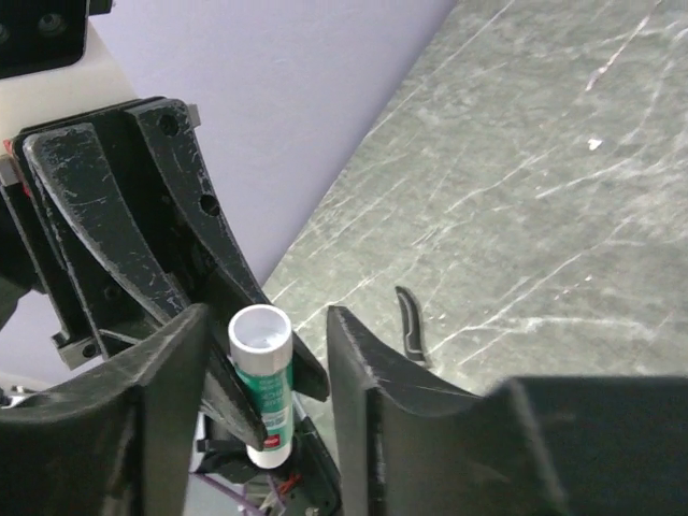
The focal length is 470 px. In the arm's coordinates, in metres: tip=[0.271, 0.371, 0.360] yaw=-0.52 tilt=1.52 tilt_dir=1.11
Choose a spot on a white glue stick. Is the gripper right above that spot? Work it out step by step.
White glue stick: pixel (260, 323)
Going straight down, the gripper lands at: (644, 467)
Offset right in the picture ≈ 0.007 m, ignoring height (the point only appears left of the landing spot because of the viewpoint)
Offset up in the picture ≈ -0.009 m, ignoring height (the point only appears above the landing spot because of the viewpoint)
Picture right, in the arm's axes = (cos(yaw), sin(yaw)) = (cos(-0.52), sin(-0.52)) = (0.868, -0.497)
Picture up, in the arm's axes = (-sin(yaw), cos(yaw)) = (0.497, 0.868)
Move = offset right × picture right + offset up × picture up = 0.007 × (0.868, -0.497) + (-0.009) × (0.497, 0.868) = (0.002, -0.011) m
New position = tip + move = (0.271, 0.371) + (0.002, -0.011) = (0.273, 0.360) m
Distance to move = √(0.002² + (-0.011)²) = 0.011 m
Lined up (within 0.02 m)? 0.011 < 0.02, so yes
